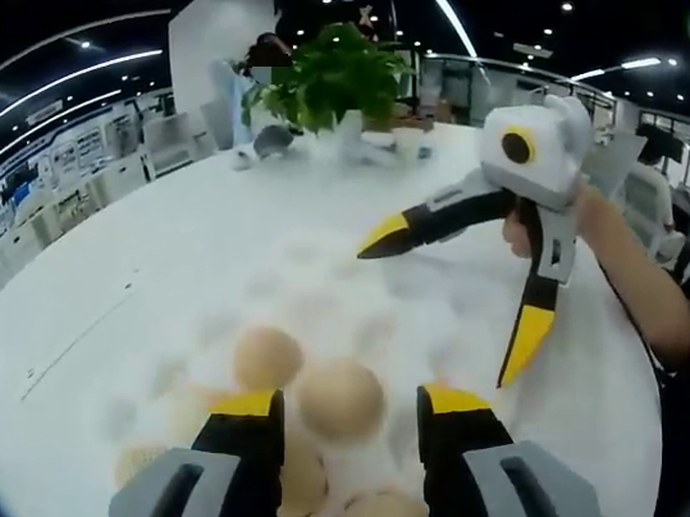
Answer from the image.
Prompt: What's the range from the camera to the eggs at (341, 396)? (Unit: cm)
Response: 11.2 cm

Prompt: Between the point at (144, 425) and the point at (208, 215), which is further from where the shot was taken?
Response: the point at (208, 215)

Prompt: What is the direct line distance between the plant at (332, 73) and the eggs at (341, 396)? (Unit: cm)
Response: 52.9 cm

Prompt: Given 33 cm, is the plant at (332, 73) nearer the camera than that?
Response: no

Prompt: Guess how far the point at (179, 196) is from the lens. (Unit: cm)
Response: 53.2 cm

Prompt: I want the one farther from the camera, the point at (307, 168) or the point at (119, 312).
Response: the point at (307, 168)

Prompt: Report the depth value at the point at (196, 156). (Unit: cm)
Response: 224.5 cm

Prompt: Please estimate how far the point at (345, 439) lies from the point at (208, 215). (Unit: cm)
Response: 41.2 cm

